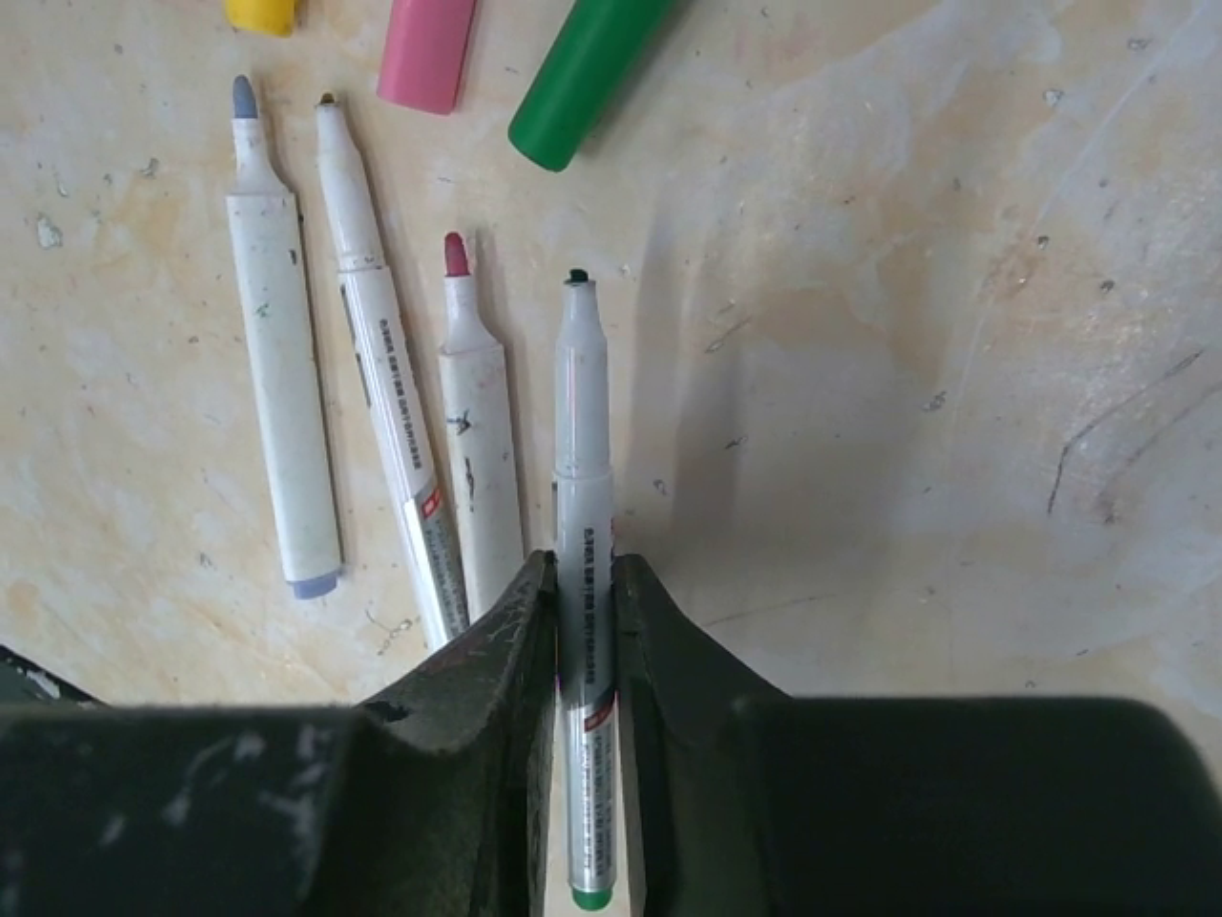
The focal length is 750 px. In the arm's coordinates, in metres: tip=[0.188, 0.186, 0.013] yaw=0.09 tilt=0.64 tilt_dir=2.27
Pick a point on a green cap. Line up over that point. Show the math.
Green cap: at (604, 37)
Going straight down, the gripper lands at: (601, 556)
Offset right in the picture ~ 0.006 m
Offset up in the picture ~ 0.091 m
Picture right, in the arm's axes = (cos(yaw), sin(yaw)) = (cos(0.09), sin(0.09)) = (0.996, 0.090)
Picture up, in the arm's axes = (-sin(yaw), cos(yaw)) = (-0.090, 0.996)
Move = offset right * picture right + offset up * picture up = 0.006 * (0.996, 0.090) + 0.091 * (-0.090, 0.996) = (-0.002, 0.091) m
New position = tip + move = (0.188, 0.186) + (-0.002, 0.091) = (0.186, 0.277) m
Distance to move = sqrt((-0.002)**2 + 0.091**2) = 0.091 m
Lined up before the move (within 0.02 m)? 0.091 >= 0.02, so no
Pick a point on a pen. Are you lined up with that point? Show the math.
Pen: at (367, 287)
Going straight down, the gripper lands at: (601, 556)
Offset right in the picture ~ -0.044 m
Offset up in the picture ~ 0.052 m
Picture right, in the arm's axes = (cos(yaw), sin(yaw)) = (cos(0.09), sin(0.09)) = (0.996, 0.090)
Picture up, in the arm's axes = (-sin(yaw), cos(yaw)) = (-0.090, 0.996)
Move = offset right * picture right + offset up * picture up = -0.044 * (0.996, 0.090) + 0.052 * (-0.090, 0.996) = (-0.049, 0.048) m
New position = tip + move = (0.188, 0.186) + (-0.049, 0.048) = (0.139, 0.234) m
Distance to move = sqrt((-0.049)**2 + 0.048**2) = 0.069 m
Lined up (within 0.02 m)? 0.069 >= 0.02, so no
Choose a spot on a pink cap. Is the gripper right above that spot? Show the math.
Pink cap: at (426, 33)
Going straight down, the gripper lands at: (601, 556)
Offset right in the picture ~ -0.026 m
Offset up in the picture ~ 0.094 m
Picture right, in the arm's axes = (cos(yaw), sin(yaw)) = (cos(0.09), sin(0.09)) = (0.996, 0.090)
Picture up, in the arm's axes = (-sin(yaw), cos(yaw)) = (-0.090, 0.996)
Move = offset right * picture right + offset up * picture up = -0.026 * (0.996, 0.090) + 0.094 * (-0.090, 0.996) = (-0.034, 0.091) m
New position = tip + move = (0.188, 0.186) + (-0.034, 0.091) = (0.154, 0.277) m
Distance to move = sqrt((-0.034)**2 + 0.091**2) = 0.097 m
Lined up (within 0.02 m)? 0.097 >= 0.02, so no
